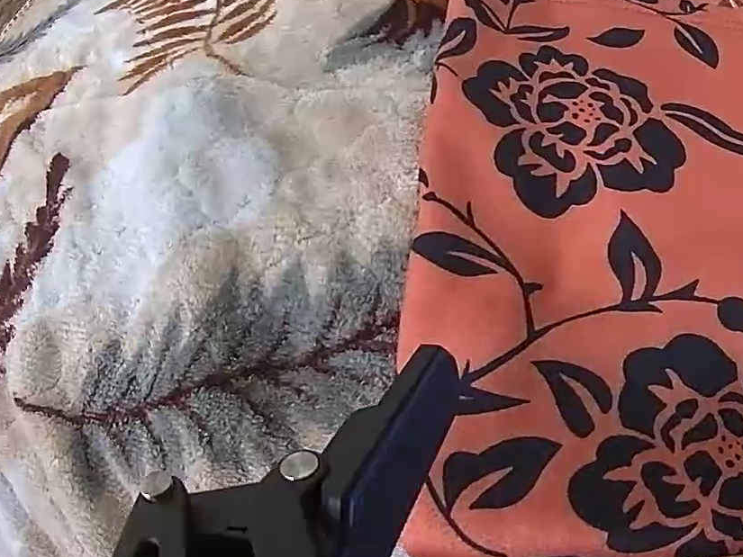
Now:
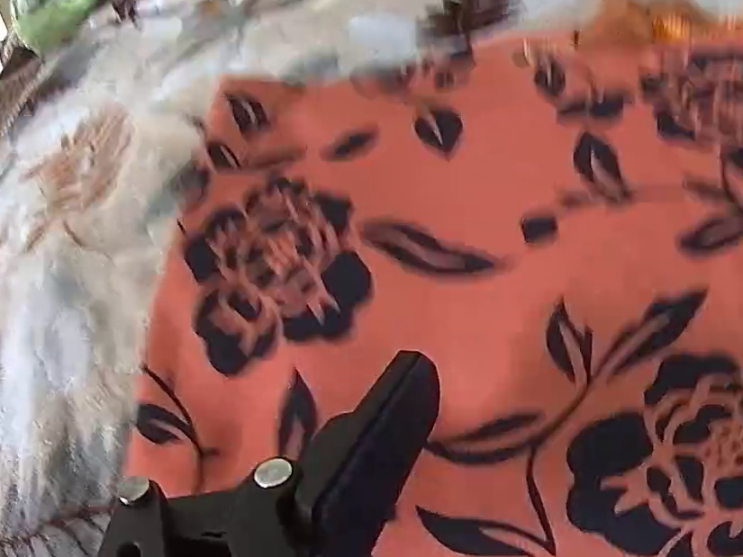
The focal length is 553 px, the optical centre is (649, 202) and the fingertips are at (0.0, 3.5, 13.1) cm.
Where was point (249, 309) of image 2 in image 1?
[555, 156]
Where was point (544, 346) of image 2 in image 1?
out of view
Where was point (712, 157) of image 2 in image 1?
out of view
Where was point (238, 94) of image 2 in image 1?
out of view
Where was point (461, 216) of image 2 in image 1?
[740, 113]
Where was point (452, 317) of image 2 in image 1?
out of view
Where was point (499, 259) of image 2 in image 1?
out of view
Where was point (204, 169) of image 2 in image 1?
[471, 24]
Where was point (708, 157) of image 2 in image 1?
out of view
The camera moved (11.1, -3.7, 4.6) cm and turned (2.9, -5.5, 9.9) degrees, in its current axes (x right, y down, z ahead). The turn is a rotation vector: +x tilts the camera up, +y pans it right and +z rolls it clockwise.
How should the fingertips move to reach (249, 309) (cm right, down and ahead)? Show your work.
Same point in image 1: (555, 156)
Lens distortion: too large to triangulate
Estimated depth ~ 13.8 cm
Right of the camera ~ -12.6 cm
Down from the camera ~ 3.4 cm
From the fingertips = (right, down, depth) - fingertips = (-12.6, 3.4, 13.8) - (0.0, 3.5, 13.1) = (-12.6, -0.1, 0.7) cm
Is that point where the fingertips would close? no
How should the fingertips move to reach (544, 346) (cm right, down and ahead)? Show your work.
Same point in image 1: out of view, so can't triangulate
Estimated depth ~ 14.0 cm
Right of the camera ~ -2.8 cm
Down from the camera ~ 3.8 cm
From the fingertips = (right, down, depth) - fingertips = (-2.8, 3.8, 14.0) - (0.0, 3.5, 13.1) = (-2.8, 0.3, 0.9) cm
Is that point where the fingertips would close? maybe
